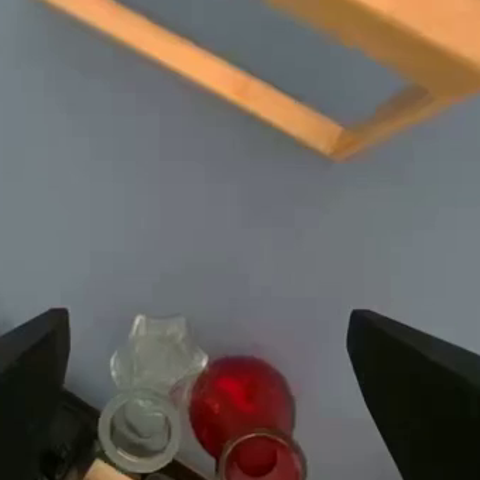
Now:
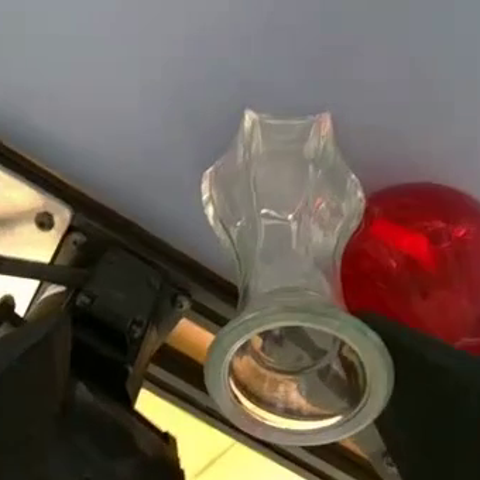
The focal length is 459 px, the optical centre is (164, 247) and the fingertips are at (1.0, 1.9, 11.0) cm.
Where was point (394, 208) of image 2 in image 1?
[228, 370]
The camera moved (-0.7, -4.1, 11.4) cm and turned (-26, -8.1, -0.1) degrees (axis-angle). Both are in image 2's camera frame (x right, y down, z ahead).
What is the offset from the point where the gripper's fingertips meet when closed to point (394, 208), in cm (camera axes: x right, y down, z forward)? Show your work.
In image 1: (228, 370)
Lens distortion: small
With the camera's turn undone = (228, 370) rotated by (26, 8.1, 0.1) degrees = (295, 158)
Parallax in x = 295 - 394 = -99 px
Pixels from centre = 295 - 164 = 131 px
Depth = (focal length * move right - pixels from centre * move ahead) / parallax = (459 * (-0.7) - 131 * 11.4) / (-99) = (-321.3 - 1493.4) / (-99) = -1814.7 / (-99) = 18.3 cm
Right of the camera = (x - centre x) * depth / focal length = (394 - 164) * 18.3 / 459 = 9.2 cm
Down from the camera = (y - centre y) * depth / focal length = (208 - 247) * 18.3 / 459 = -1.6 cm
From the fingertips = (right, down, depth) - fingertips = (9.2, -1.6, 18.3) - (1.0, 1.9, 11.0) = (8.2, -3.5, 7.3) cm
Would the fingertips close on that exact spot? no
